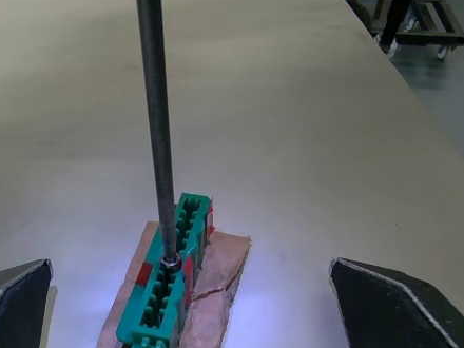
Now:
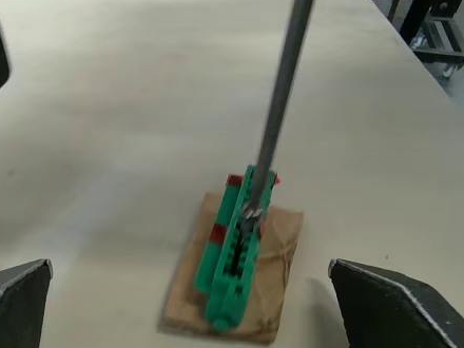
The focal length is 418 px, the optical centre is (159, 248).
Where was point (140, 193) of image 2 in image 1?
[80, 224]
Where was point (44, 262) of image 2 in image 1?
on the gripper
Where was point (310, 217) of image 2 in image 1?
[258, 242]
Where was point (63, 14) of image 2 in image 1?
[21, 28]
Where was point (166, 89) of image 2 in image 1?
[118, 104]
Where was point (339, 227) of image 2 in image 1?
[288, 251]
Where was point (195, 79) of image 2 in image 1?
hidden
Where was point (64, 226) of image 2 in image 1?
out of view
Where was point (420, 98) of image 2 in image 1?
[385, 99]
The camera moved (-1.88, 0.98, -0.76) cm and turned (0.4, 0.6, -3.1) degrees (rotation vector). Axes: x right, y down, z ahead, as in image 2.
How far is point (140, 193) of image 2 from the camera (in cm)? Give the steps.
In image 1: (80, 224)
Lens distortion: small
Corrected for the turn = (80, 224) rotated by (-0.4, -0.6, 3.1) degrees = (77, 223)
Parallax in x = 77 - 140 = -63 px
Pixels from centre = 77 - 159 = -82 px
Depth = (focal length · move right - pixels from centre · move ahead) / parallax = (418 · (-1.88) - (-82) · (-0.76)) / (-63) = (-785.84 - 62.32) / (-63) = -848.16 / (-63) = 13.5 cm
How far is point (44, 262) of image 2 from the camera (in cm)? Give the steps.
In image 1: it moves with the camera, so can't triangulate
Estimated depth ≈ 9.9 cm
